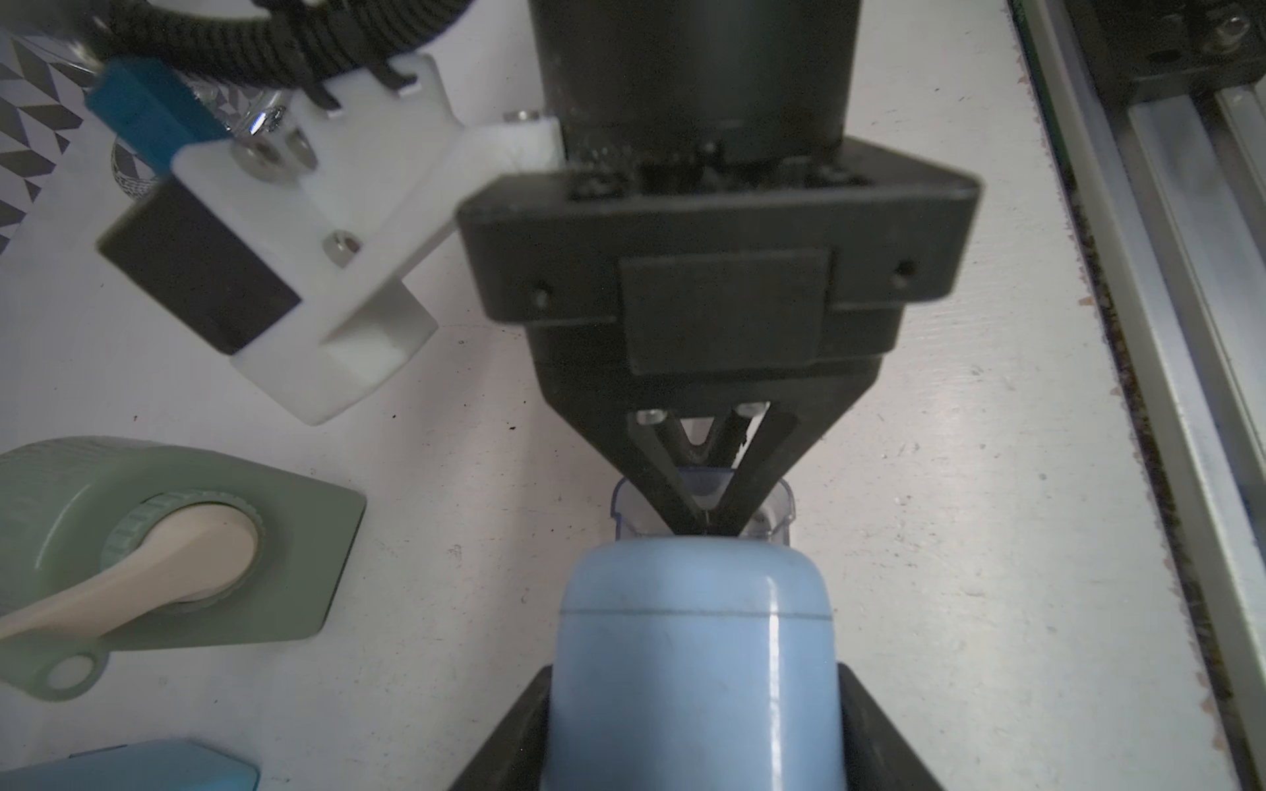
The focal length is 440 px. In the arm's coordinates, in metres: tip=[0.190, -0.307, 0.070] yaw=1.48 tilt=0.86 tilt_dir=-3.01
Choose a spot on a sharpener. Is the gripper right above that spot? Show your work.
Sharpener: pixel (692, 637)
Going straight down, the gripper lands at: (670, 673)
Gap right in the picture ≈ 0.010 m
Gap up in the picture ≈ 0.009 m
Picture right, in the arm's axes = (cos(yaw), sin(yaw)) = (cos(1.48), sin(1.48)) = (0.091, 0.996)
Picture up, in the arm's axes = (-sin(yaw), cos(yaw)) = (-0.996, 0.091)
Move = gap right · picture right + gap up · picture up = 0.010 · (0.091, 0.996) + 0.009 · (-0.996, 0.091) = (-0.008, 0.011) m
Goal = tip + move = (0.190, -0.307) + (-0.008, 0.011) = (0.182, -0.296) m
Distance to move = √((-0.008)² + 0.011²) = 0.014 m
Lined up (within 0.02 m)? 0.014 < 0.02, so yes
